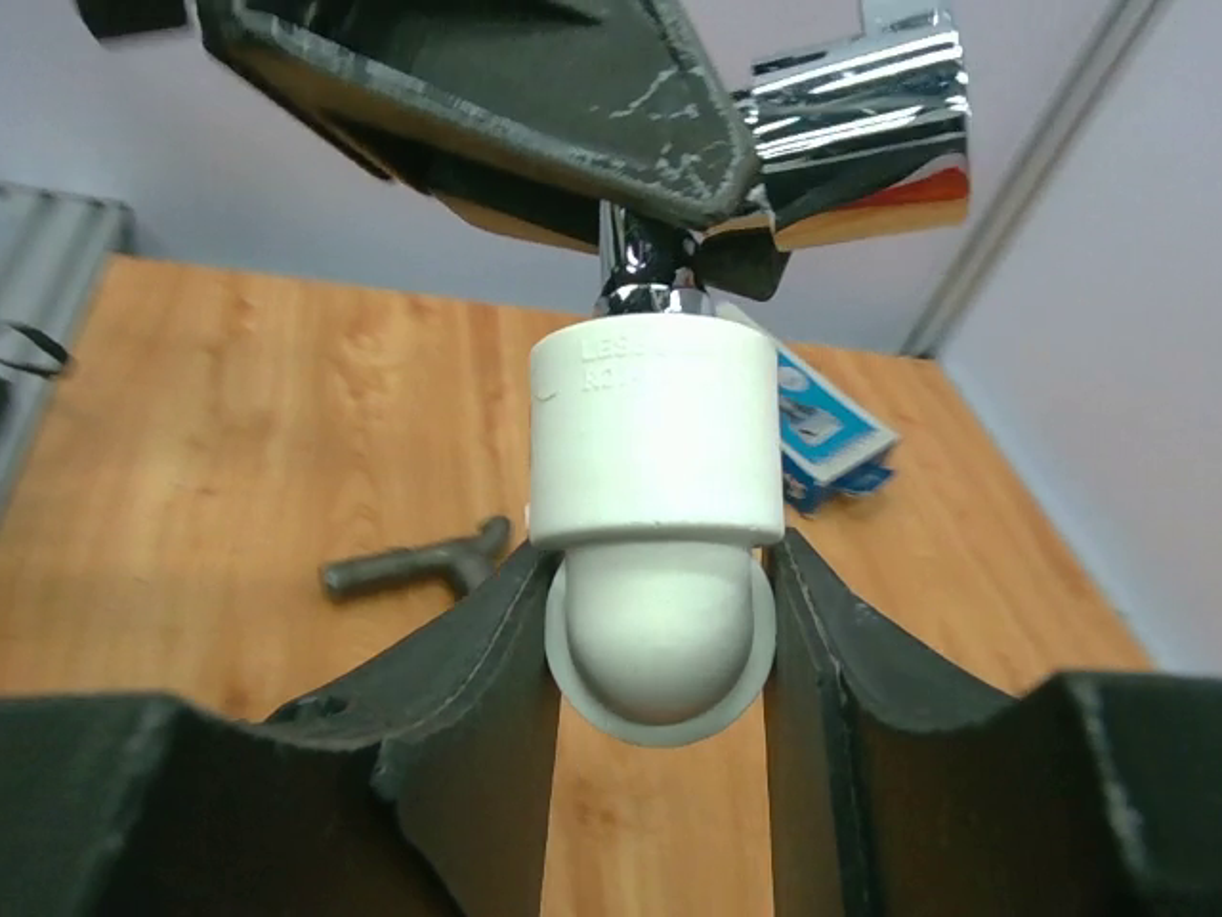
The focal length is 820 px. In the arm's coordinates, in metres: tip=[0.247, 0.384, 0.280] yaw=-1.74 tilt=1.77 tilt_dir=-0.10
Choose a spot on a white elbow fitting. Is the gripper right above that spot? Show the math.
White elbow fitting: pixel (657, 430)
Going straight down, the gripper lands at: (627, 552)
Offset right in the picture ≈ -0.007 m (measured parallel to the ground, though from here the point appears right of the landing spot)
Offset up in the picture ≈ -0.019 m (measured parallel to the ground, though from here the point appears above the landing spot)
Picture right, in the arm's axes = (cos(yaw), sin(yaw)) = (cos(-1.74), sin(-1.74)) = (-0.168, -0.986)
Picture up, in the arm's axes = (-sin(yaw), cos(yaw)) = (0.986, -0.168)
Move = offset right × picture right + offset up × picture up = -0.007 × (-0.168, -0.986) + (-0.019) × (0.986, -0.168) = (-0.018, 0.010) m
Goal = tip + move = (0.247, 0.384) + (-0.018, 0.010) = (0.229, 0.394) m
Length of the move = √((-0.018)² + 0.010²) = 0.021 m
Lined up (within 0.02 m)? 0.021 ≥ 0.02, so no
